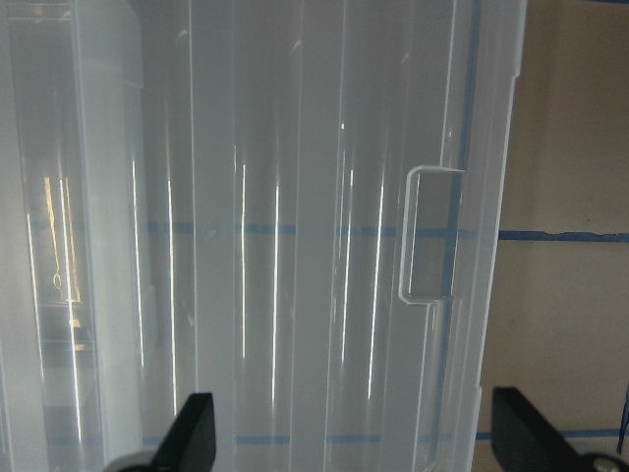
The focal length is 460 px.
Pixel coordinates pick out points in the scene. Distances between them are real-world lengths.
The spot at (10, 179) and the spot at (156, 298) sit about 17 cm from each other.
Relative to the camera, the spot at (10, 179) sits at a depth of 40 cm.
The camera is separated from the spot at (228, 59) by 43 cm.
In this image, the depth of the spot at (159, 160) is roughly 44 cm.
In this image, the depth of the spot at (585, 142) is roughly 47 cm.
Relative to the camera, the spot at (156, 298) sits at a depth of 47 cm.
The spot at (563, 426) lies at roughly 54 cm from the camera.
